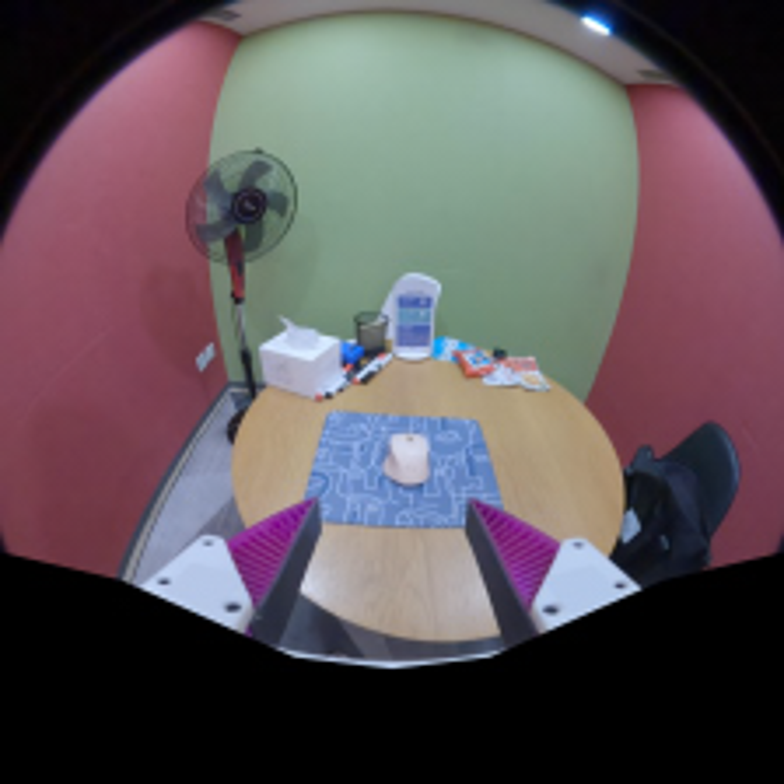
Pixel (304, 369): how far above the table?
Its height is 6.8 cm.
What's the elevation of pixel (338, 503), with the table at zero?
It's 0.0 cm up.
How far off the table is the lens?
It's 37.5 cm up.
